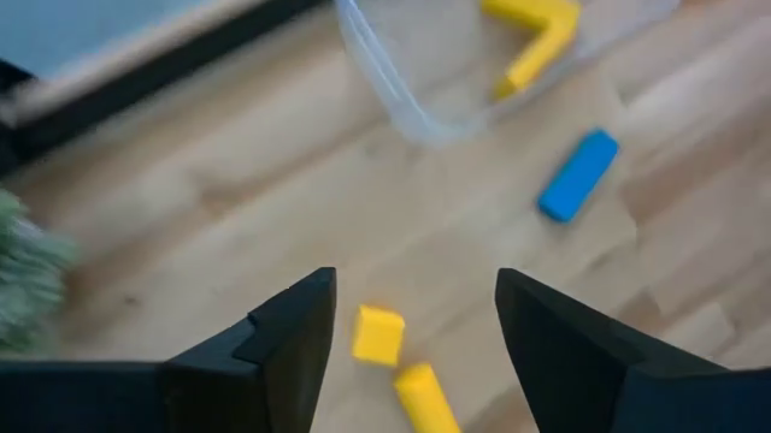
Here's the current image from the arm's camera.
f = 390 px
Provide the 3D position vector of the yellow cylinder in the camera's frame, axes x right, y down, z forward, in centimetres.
(2.4, 12.2, 26.6)

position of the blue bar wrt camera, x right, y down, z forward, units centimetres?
(14.7, -3.3, 29.9)

